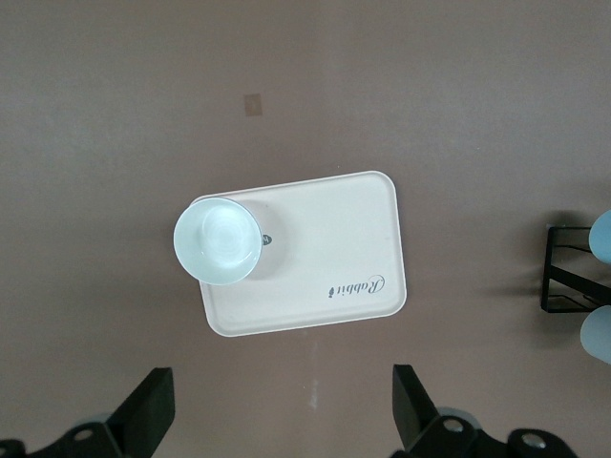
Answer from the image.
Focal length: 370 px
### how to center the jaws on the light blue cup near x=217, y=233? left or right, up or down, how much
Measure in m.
left: 0.122, then up: 0.029

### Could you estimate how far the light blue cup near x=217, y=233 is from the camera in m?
0.534

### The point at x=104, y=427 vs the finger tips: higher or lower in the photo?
lower

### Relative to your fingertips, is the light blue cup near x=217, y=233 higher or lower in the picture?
higher

